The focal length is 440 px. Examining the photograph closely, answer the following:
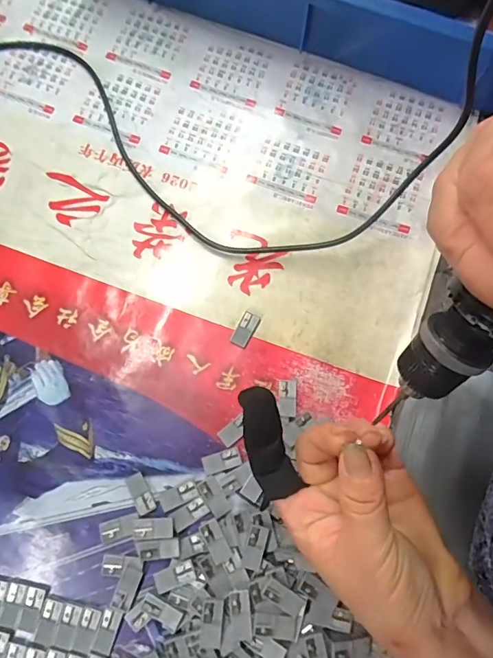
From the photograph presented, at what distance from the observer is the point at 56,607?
12.01 inches

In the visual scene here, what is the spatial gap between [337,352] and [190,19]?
0.341 meters

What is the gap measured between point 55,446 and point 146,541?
9.6cm

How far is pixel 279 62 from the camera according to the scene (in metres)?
0.411

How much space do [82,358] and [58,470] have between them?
0.276 feet

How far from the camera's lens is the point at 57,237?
36.7 centimetres

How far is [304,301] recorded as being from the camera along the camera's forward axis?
358 millimetres

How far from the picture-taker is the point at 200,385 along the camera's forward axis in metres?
0.341

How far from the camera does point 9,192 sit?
1.231 ft

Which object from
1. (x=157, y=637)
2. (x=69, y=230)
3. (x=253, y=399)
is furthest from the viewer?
(x=69, y=230)

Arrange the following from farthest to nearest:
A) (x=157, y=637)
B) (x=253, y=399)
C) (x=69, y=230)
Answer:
(x=69, y=230) → (x=157, y=637) → (x=253, y=399)

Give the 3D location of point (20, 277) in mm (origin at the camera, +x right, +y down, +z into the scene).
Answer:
(-184, -42, 359)

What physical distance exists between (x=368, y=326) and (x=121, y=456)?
0.214 m

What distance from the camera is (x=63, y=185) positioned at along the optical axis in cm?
37.8

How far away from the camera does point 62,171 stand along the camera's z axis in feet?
1.250

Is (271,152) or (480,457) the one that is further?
(271,152)

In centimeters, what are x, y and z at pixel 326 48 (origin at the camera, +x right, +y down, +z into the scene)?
(7.1, -24.9, 39.4)

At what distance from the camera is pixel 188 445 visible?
332 millimetres

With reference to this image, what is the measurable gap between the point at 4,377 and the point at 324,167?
31.3 cm

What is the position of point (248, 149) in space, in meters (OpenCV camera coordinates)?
(0.002, -0.158, 0.388)

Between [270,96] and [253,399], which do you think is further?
[270,96]

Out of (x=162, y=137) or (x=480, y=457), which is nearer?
(x=480, y=457)
